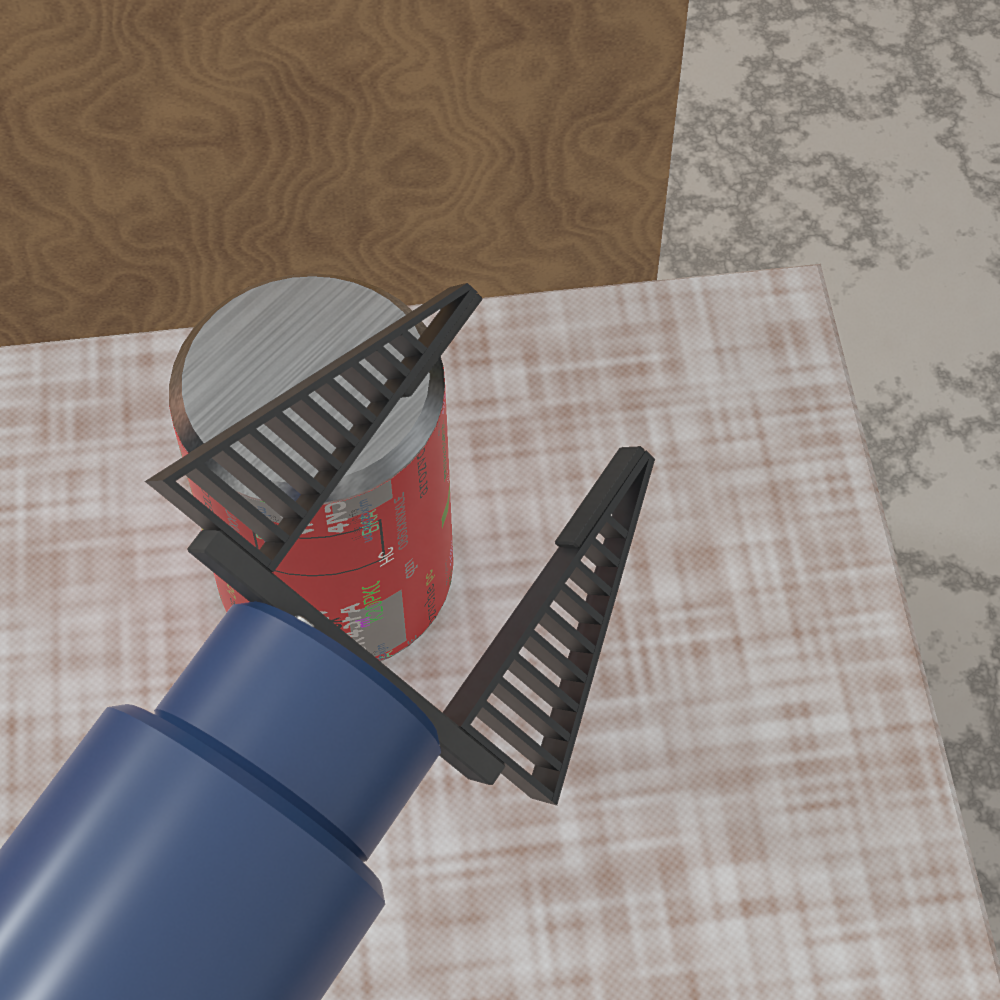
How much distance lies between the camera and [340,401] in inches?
16.81

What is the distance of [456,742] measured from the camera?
0.435 metres

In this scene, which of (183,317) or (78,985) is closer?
(78,985)

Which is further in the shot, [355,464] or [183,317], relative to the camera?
[183,317]

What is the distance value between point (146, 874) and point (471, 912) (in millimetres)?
198

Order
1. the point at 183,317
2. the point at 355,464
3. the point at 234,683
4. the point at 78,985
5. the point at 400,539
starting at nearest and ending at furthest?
the point at 78,985, the point at 234,683, the point at 355,464, the point at 400,539, the point at 183,317

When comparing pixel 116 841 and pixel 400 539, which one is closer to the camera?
pixel 116 841

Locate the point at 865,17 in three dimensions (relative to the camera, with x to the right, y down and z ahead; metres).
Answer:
(0.293, -0.387, 1.566)

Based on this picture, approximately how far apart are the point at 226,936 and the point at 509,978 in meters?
0.188

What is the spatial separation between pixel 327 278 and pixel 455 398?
0.119 m

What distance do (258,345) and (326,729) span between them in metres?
0.158

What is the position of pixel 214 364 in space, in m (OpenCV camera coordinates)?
(-0.076, -0.036, 0.522)

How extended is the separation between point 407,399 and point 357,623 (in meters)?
0.083

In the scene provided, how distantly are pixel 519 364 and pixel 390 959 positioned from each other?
20.6cm

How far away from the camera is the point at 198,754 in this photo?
38.6 cm

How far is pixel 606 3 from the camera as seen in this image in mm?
920

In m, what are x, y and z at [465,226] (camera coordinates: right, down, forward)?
(-0.019, -0.147, 1.053)

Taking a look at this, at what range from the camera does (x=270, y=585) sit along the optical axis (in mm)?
415

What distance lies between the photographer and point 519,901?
22.11 inches

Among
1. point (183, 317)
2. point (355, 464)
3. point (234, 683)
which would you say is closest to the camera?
point (234, 683)

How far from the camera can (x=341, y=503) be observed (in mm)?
508

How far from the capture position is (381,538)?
1.746 ft

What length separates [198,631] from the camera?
0.605m
